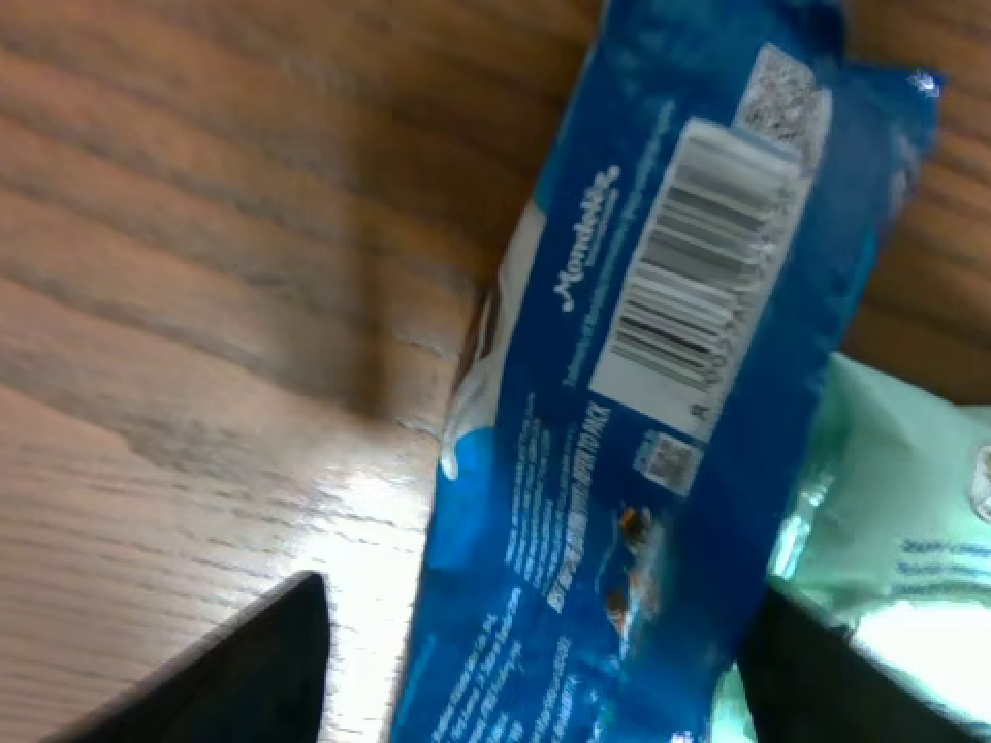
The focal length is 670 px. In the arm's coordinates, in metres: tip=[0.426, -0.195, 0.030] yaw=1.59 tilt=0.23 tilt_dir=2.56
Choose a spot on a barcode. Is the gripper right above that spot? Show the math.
Barcode: pixel (723, 215)
Going straight down, the gripper lands at: (519, 593)
Gap right in the picture ≈ 0.025 m
Gap up in the picture ≈ 0.055 m
Picture right, in the arm's axes = (cos(yaw), sin(yaw)) = (cos(1.59), sin(1.59)) = (-0.019, 1.000)
Picture up, in the arm's axes = (-sin(yaw), cos(yaw)) = (-1.000, -0.019)
Move = gap right × picture right + gap up × picture up = 0.025 × (-0.019, 1.000) + 0.055 × (-1.000, -0.019) = (-0.055, 0.024) m
Target = tip + move = (0.426, -0.195) + (-0.055, 0.024) = (0.371, -0.171) m
Length of the move = √((-0.055)² + 0.024²) = 0.060 m
Lined up (within 0.02 m)? 0.060 ≥ 0.02, so no
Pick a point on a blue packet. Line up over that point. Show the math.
Blue packet: pixel (733, 166)
Going straight down, the gripper lands at: (519, 593)
Gap right in the picture ≈ 0.026 m
Gap up in the picture ≈ 0.061 m
Picture right, in the arm's axes = (cos(yaw), sin(yaw)) = (cos(1.59), sin(1.59)) = (-0.019, 1.000)
Picture up, in the arm's axes = (-sin(yaw), cos(yaw)) = (-1.000, -0.019)
Move = gap right × picture right + gap up × picture up = 0.026 × (-0.019, 1.000) + 0.061 × (-1.000, -0.019) = (-0.061, 0.025) m
Target = tip + move = (0.426, -0.195) + (-0.061, 0.025) = (0.365, -0.170) m
Length of the move = √((-0.061)² + 0.025²) = 0.066 m
Lined up before the move (within 0.02 m)? 0.066 ≥ 0.02, so no
